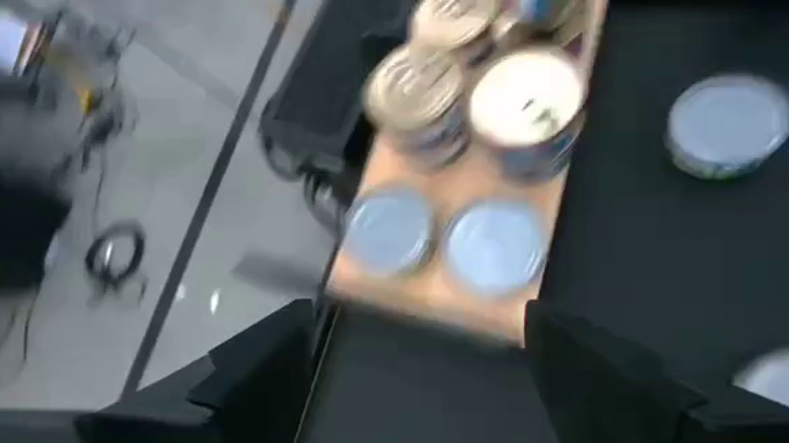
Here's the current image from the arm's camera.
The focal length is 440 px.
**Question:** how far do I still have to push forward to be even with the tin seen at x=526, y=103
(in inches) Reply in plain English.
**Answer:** To be level with the tin seen at x=526, y=103, the gripper must still advance 10.0 inches.

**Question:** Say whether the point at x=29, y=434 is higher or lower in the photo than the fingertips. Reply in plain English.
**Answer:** In the photo, the point at x=29, y=434 appears lower than the fingertips.

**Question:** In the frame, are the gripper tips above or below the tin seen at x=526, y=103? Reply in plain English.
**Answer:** The gripper tips appear below the tin seen at x=526, y=103 in the frame.

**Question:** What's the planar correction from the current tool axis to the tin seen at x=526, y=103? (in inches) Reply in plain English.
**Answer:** The sideways and vertical offset from the gripper's axis to the tin seen at x=526, y=103 is 3.9 inches right and 1.8 inches up.

